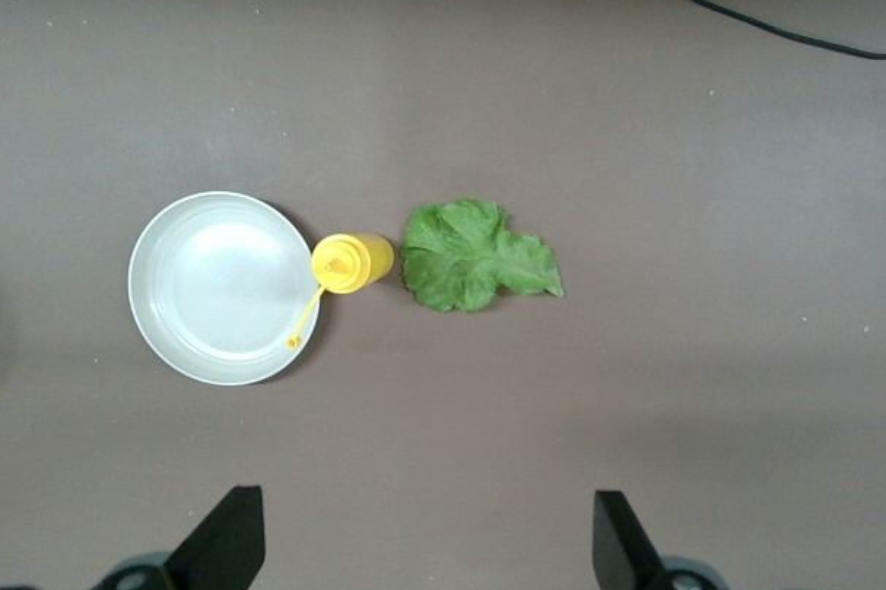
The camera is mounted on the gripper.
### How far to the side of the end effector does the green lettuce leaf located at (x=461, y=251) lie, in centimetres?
right by 0.6 cm

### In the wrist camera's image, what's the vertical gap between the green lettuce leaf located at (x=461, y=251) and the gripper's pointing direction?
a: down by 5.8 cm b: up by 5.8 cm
b

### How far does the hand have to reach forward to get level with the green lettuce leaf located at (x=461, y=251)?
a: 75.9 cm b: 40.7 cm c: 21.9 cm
b

